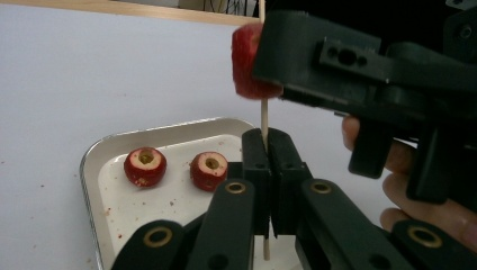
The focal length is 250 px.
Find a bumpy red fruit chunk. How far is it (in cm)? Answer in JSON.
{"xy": [253, 89], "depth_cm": 9.1}
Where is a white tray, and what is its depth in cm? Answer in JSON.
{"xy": [125, 206], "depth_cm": 16.6}
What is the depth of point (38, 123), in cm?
19.1
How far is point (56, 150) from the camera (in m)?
0.180
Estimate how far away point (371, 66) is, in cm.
7.7
